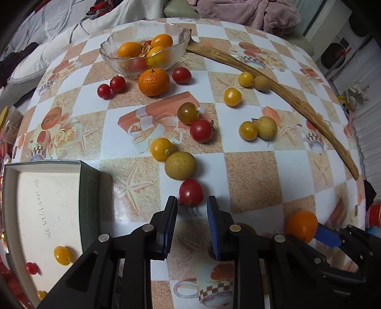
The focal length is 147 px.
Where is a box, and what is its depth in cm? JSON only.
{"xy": [89, 187], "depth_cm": 10.7}
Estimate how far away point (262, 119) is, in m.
0.15
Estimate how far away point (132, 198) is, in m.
0.13
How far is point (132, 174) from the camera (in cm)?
13.5
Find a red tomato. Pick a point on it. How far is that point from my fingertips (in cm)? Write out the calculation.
Where the fingertips would meet: at (191, 200), depth ≈ 13.1 cm
Red tomato: at (191, 191), depth ≈ 12.0 cm
Ahead = object depth - fingertip depth = 12.0 - 13.1 = -1.1 cm
Right of the fingertips ≈ 0.0 cm
Down from the fingertips ≈ -1.0 cm
Straight-line distance = sqrt(ahead^2 + right^2 + down^2) = sqrt((-1.1)^2 + 0.0^2 + (-1.0)^2) = 1.5 cm
